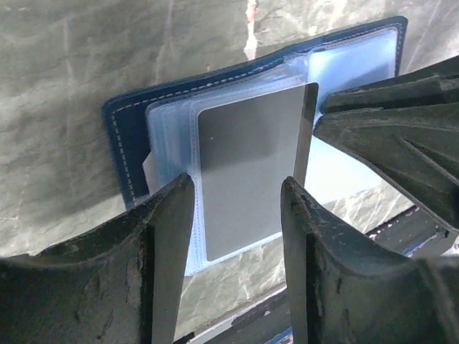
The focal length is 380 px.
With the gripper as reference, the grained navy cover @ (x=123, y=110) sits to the left.
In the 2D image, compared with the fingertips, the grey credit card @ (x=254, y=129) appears higher.
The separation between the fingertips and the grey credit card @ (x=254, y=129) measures 0.024 m.
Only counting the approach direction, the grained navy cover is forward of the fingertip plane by 0.009 m.
